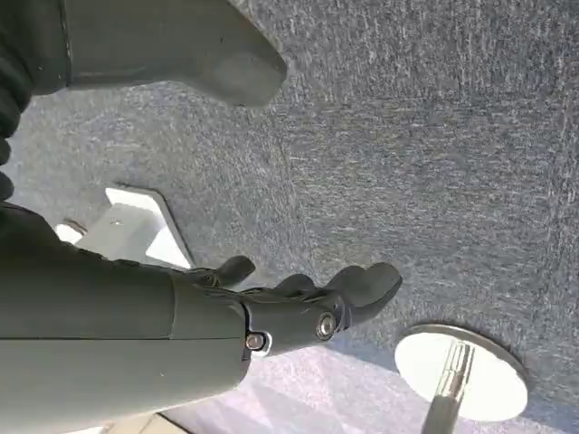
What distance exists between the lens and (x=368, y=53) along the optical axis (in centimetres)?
63.7

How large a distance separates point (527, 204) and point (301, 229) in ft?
1.65

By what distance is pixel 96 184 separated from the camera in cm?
139.9

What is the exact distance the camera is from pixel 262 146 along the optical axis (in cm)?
88.2

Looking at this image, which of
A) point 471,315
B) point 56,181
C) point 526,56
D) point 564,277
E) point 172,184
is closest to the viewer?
point 526,56

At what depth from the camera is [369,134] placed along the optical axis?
0.73m

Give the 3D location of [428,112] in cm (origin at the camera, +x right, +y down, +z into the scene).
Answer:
(23.0, -17.3, 64.7)

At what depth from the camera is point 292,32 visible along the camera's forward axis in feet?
2.23

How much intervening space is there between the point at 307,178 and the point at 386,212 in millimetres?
189

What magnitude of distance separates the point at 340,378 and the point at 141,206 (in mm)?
916

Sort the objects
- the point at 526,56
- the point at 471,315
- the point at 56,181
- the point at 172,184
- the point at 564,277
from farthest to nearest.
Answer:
1. the point at 56,181
2. the point at 172,184
3. the point at 471,315
4. the point at 564,277
5. the point at 526,56

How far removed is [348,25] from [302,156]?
28.8 centimetres

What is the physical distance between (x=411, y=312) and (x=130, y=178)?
3.066 ft

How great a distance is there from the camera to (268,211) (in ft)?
3.32

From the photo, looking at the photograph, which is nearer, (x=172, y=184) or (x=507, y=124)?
(x=507, y=124)

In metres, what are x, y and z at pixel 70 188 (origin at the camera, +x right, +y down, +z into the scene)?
(-0.859, -0.111, 1.528)

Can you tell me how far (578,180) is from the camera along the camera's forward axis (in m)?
0.60

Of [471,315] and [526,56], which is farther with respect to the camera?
[471,315]

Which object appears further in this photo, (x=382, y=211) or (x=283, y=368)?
(x=283, y=368)

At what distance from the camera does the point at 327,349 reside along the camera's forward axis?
1304 mm

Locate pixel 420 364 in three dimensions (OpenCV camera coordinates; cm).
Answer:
(34.2, 38.8, 101.7)

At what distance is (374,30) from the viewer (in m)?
0.61

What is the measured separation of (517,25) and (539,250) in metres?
0.39
